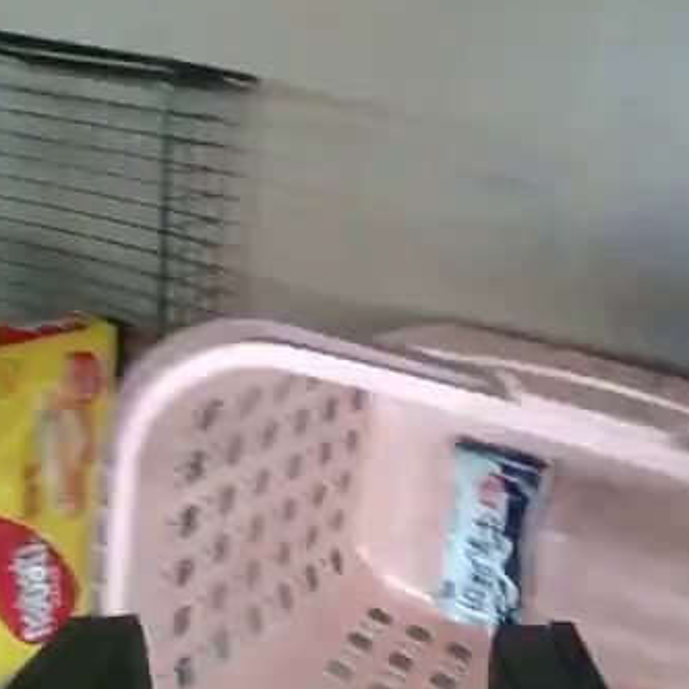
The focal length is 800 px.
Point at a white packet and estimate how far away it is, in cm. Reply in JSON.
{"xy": [487, 532], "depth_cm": 37.7}
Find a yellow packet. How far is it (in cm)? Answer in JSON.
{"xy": [19, 491], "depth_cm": 43.3}
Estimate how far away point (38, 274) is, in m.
0.49
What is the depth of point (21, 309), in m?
0.50
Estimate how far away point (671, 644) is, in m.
0.38
